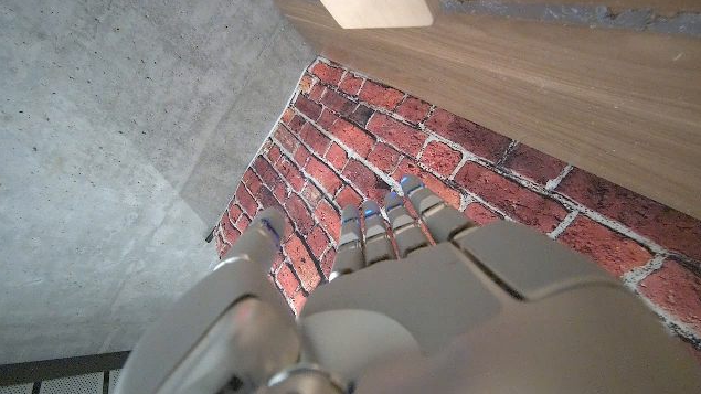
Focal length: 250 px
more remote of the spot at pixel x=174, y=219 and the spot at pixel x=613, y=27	The spot at pixel x=174, y=219
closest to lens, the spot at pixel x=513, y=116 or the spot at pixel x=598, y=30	The spot at pixel x=598, y=30
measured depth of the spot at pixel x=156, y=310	1.128 metres
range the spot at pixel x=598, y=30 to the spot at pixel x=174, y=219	1.214 metres
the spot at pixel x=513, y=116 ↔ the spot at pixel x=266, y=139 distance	0.877 metres
